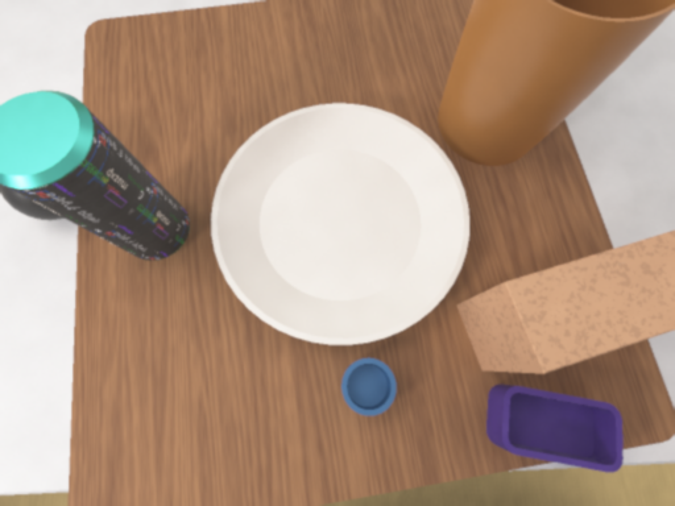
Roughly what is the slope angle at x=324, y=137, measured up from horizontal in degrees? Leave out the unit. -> 28
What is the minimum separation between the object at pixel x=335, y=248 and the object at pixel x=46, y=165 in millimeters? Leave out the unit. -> 22
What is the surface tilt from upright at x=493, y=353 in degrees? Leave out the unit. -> 0
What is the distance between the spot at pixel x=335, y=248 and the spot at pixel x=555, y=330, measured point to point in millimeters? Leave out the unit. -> 158
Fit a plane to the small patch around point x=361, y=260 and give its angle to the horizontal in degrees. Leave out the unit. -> 0
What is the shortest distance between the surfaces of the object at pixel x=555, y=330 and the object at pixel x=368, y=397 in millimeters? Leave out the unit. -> 65
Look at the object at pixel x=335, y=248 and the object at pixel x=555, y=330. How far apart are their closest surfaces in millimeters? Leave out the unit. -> 14
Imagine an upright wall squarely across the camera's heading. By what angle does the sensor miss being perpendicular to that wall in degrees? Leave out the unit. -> 16
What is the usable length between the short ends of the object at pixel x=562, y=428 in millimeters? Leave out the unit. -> 68
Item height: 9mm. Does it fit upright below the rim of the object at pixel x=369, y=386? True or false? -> True.
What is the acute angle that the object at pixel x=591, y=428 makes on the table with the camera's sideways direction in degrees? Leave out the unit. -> 10
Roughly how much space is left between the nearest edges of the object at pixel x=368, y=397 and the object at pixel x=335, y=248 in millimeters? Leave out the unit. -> 10
